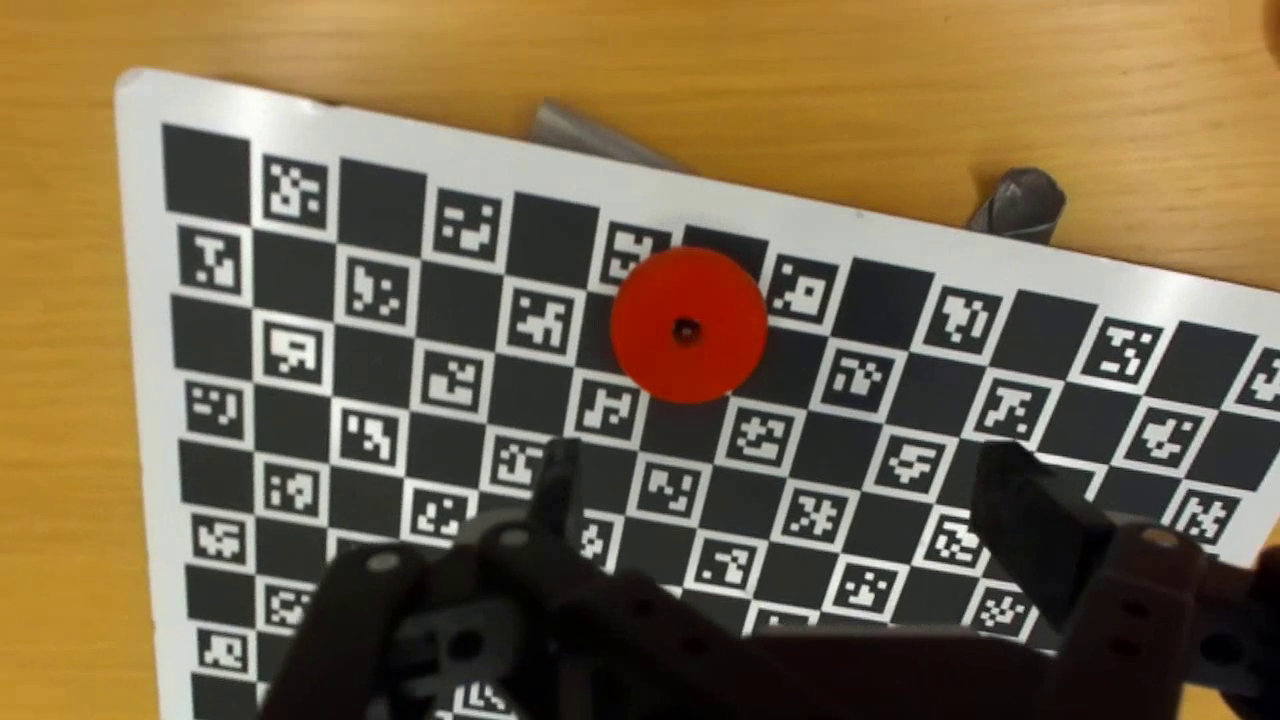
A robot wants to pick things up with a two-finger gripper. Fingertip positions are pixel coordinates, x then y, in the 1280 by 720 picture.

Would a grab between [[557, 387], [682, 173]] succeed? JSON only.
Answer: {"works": false, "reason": "slips"}

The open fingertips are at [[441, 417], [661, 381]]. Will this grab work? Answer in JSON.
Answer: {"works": false, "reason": "finger_hits_object"}

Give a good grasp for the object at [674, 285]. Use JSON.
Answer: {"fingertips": [[570, 329], [807, 305]]}

